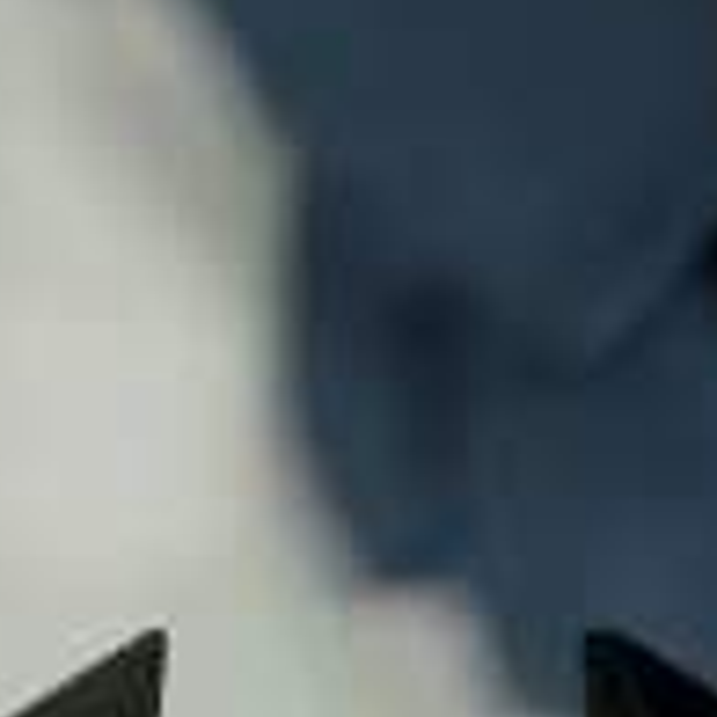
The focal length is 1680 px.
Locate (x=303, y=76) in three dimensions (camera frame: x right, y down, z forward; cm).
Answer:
(-1.0, -5.1, 30.1)

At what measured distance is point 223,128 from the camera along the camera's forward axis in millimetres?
303

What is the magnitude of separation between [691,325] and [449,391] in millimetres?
47

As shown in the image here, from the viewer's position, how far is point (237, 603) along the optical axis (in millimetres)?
322

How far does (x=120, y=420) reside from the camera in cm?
31.1

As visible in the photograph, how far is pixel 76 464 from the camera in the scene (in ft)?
1.020

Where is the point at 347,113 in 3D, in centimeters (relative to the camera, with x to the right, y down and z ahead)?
(-0.2, -4.4, 30.4)

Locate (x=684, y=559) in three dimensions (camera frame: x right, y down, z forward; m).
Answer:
(0.062, 0.038, 0.320)

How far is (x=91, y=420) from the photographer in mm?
310

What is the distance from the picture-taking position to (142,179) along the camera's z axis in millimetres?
302

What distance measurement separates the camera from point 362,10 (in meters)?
0.298

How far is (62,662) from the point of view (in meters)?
0.317

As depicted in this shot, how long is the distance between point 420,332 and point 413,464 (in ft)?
0.083

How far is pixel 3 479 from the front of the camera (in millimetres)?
309

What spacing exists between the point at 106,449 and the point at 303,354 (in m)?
0.041

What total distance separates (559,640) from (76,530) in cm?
9.5

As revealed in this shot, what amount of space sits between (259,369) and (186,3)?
0.224ft

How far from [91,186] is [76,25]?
0.028 meters
